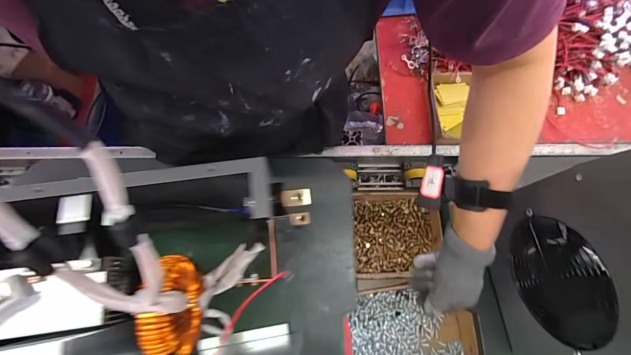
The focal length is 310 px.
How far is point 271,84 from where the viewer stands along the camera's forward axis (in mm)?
205

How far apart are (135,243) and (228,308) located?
23.6 centimetres

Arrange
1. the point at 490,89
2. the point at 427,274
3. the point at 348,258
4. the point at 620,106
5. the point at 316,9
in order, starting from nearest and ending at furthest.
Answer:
the point at 316,9
the point at 490,89
the point at 427,274
the point at 348,258
the point at 620,106

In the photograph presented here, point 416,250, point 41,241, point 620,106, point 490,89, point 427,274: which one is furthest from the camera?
point 620,106

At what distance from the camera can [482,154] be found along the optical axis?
0.327m

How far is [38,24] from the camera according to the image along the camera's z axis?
0.196 m

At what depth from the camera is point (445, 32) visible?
0.241 metres

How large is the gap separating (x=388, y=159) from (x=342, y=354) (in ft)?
1.196

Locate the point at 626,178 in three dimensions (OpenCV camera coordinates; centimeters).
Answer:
(28.3, 0.1, 27.9)

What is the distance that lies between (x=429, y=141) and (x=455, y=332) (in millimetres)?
356

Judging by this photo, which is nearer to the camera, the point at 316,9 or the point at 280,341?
the point at 316,9

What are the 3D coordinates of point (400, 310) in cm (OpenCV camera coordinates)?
(15.6, 24.4, 56.0)

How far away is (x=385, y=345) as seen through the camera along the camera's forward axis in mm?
541

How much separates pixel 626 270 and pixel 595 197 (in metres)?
0.070

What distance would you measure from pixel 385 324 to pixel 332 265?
158 mm

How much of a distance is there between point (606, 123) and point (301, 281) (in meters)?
0.689

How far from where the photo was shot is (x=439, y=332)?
55.3cm

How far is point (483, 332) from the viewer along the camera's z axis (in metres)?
0.487

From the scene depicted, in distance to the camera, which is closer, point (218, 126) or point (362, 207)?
point (218, 126)

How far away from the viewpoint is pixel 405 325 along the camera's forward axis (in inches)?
21.76

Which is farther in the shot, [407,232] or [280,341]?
[407,232]

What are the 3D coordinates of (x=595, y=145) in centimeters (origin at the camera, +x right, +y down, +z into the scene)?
(53.5, -6.1, 58.6)

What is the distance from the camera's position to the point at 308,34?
0.642 feet
